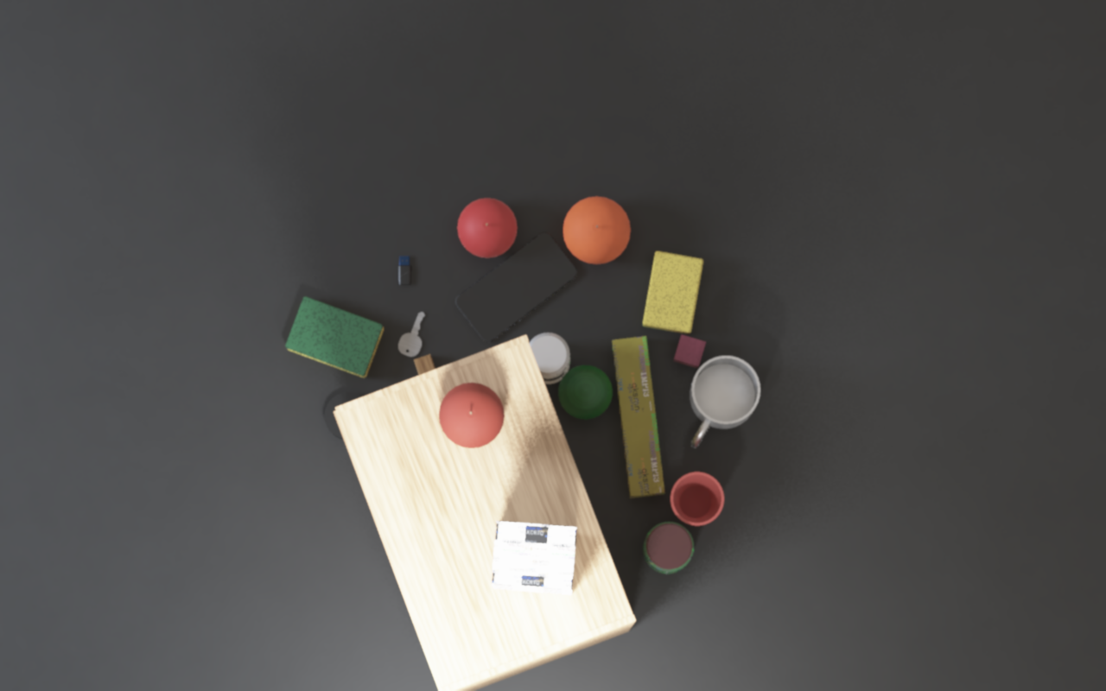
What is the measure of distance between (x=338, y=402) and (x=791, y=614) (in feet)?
2.026

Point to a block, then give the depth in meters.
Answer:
(424, 364), 5.715 meters

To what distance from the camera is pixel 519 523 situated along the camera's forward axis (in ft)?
16.274

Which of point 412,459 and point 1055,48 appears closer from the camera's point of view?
point 412,459

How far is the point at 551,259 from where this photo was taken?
5738 millimetres

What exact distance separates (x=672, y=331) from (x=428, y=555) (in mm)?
713

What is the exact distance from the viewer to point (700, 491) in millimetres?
5718

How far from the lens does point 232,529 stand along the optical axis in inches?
225.20

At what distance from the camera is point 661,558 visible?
18.406 feet

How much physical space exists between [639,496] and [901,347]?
375 millimetres

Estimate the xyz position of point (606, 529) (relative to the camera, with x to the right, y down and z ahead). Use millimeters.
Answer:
(66, 227, 5719)

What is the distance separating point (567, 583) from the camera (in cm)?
495.5

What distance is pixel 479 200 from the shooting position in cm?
570.4

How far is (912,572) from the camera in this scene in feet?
18.745

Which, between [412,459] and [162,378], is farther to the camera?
[162,378]

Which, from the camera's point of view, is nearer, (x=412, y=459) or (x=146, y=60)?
(x=412, y=459)

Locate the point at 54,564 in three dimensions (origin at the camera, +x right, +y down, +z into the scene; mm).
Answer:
(-616, 271, 5717)

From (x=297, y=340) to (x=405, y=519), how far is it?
2.054 feet
